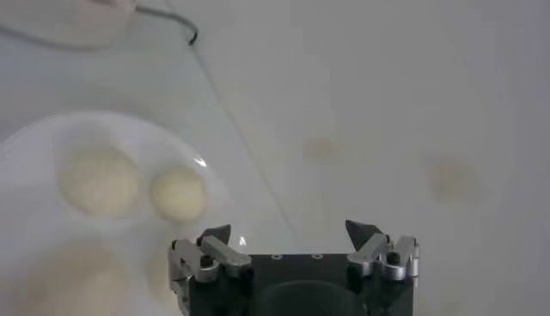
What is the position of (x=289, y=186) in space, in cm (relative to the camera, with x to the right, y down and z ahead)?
(2.5, 5.0, 60.2)

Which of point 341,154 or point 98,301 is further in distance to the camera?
point 341,154

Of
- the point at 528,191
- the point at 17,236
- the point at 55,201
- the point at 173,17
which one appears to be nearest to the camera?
the point at 17,236

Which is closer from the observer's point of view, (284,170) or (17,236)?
(17,236)

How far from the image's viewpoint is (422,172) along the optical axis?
49.3 centimetres

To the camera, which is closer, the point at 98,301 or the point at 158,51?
the point at 98,301

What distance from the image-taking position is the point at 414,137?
1.609 ft

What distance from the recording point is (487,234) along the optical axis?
1.530 ft

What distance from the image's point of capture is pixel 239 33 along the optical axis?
597 millimetres

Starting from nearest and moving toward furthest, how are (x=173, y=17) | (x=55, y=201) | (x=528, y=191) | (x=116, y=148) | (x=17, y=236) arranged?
1. (x=17, y=236)
2. (x=55, y=201)
3. (x=116, y=148)
4. (x=528, y=191)
5. (x=173, y=17)

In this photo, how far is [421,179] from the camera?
495 millimetres

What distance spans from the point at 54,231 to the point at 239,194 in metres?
0.30

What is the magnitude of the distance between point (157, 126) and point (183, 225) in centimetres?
14.5

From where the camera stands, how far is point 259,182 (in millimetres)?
600

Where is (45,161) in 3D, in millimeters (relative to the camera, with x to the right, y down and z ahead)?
(-230, -1, 279)

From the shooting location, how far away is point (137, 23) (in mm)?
530

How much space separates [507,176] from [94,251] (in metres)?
0.58

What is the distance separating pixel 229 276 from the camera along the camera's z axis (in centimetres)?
14.7

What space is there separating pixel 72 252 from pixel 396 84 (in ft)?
1.68

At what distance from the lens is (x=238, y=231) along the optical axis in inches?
18.57

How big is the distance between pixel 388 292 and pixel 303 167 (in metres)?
0.45

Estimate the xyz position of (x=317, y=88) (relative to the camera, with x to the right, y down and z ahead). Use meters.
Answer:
(0.078, -0.144, 0.548)

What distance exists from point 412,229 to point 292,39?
16.70 inches
